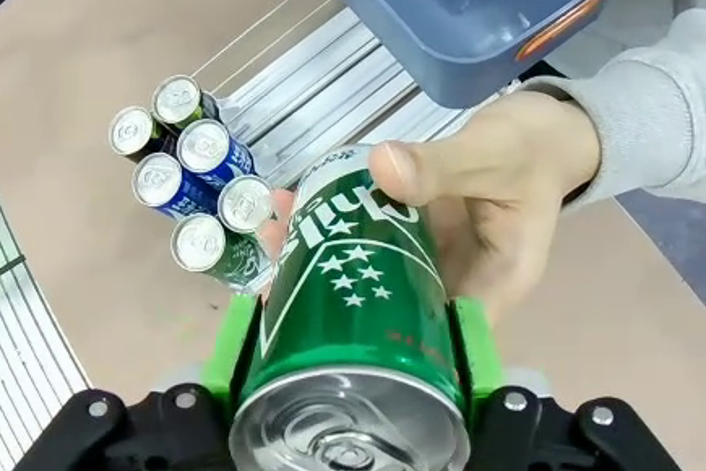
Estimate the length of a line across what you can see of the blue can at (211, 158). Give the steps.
Real span ≈ 4.4 cm
Edge pixels: (198, 174), (231, 138)
Span in the image = √((231 − 198)² + (174 − 138)²) = 49 px
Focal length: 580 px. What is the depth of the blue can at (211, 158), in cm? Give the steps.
Depth = focal length × real span ÷ span in the image = 580 × 4.4 ÷ 49 = 52.1 cm
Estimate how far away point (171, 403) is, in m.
0.101
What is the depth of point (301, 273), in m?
0.130
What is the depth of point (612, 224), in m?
0.581
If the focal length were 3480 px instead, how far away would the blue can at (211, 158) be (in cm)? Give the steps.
Depth = focal length × real span ÷ span in the image = 3480 × 4.4 ÷ 49 = 312.5 cm
